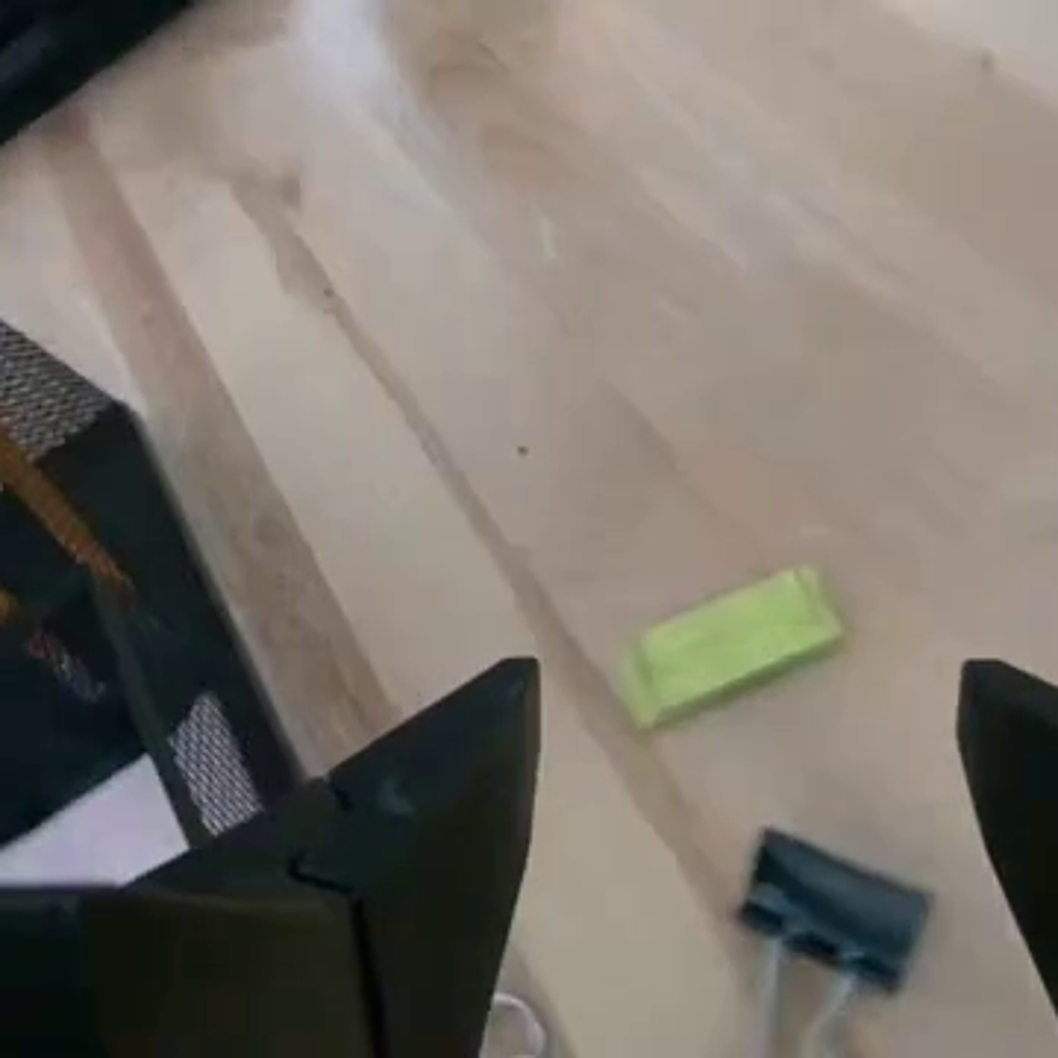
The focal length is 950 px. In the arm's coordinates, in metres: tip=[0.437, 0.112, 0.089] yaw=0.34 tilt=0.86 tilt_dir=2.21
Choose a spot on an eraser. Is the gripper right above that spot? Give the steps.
Eraser: at (730, 645)
Spot straight below the gripper: (866, 820)
Offset right in the picture ≈ -0.026 m
Offset up in the picture ≈ 0.039 m
Picture right, in the arm's axes = (cos(yaw), sin(yaw)) = (cos(0.34), sin(0.34)) = (0.943, 0.333)
Picture up, in the arm's axes = (-sin(yaw), cos(yaw)) = (-0.333, 0.943)
Move = offset right × picture right + offset up × picture up = -0.026 × (0.943, 0.333) + 0.039 × (-0.333, 0.943) = (-0.038, 0.028) m
New position = tip + move = (0.437, 0.112) + (-0.038, 0.028) = (0.399, 0.140) m
Length of the move = √((-0.038)² + 0.028²) = 0.047 m
Lined up (within 0.02 m)? 0.047 ≥ 0.02, so no
